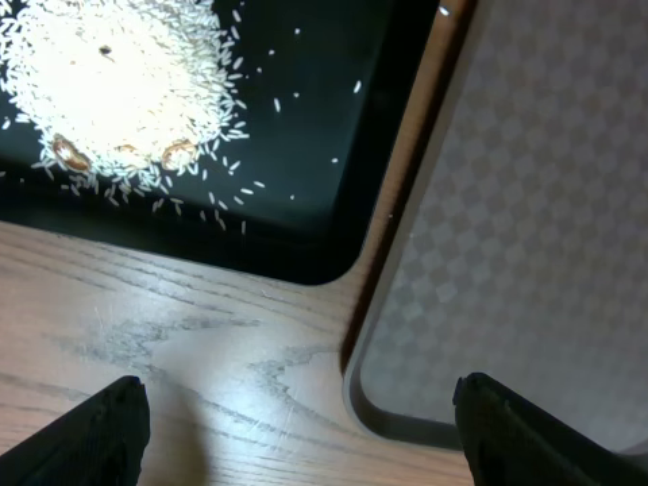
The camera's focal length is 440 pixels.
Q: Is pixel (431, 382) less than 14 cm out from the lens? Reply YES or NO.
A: NO
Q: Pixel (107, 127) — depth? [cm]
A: 21.9 cm
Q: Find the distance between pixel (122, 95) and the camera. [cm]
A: 21.6 cm
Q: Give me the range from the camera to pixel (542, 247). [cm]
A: 28.9 cm
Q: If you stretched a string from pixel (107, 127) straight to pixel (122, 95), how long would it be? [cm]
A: 1.8 cm
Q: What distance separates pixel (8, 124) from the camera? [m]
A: 0.210 m
